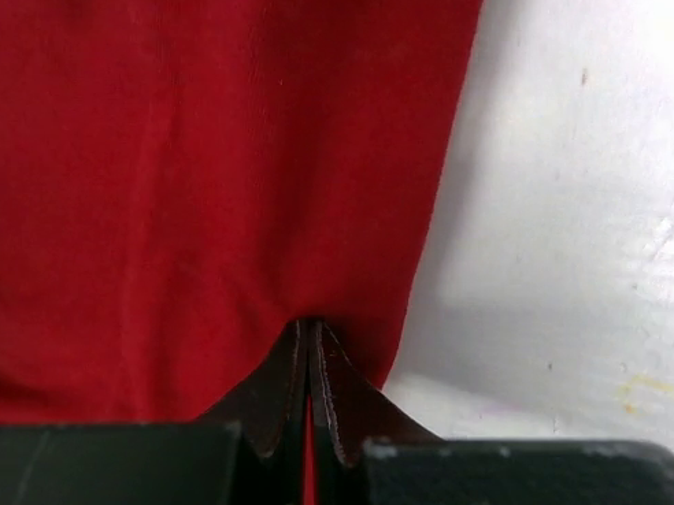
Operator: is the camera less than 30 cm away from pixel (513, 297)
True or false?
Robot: True.
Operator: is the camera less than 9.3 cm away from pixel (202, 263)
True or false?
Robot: False.
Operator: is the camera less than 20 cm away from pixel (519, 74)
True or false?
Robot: True.
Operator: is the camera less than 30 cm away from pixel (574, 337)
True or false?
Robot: True.
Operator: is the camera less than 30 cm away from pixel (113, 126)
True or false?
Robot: True.
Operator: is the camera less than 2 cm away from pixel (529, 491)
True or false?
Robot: False.
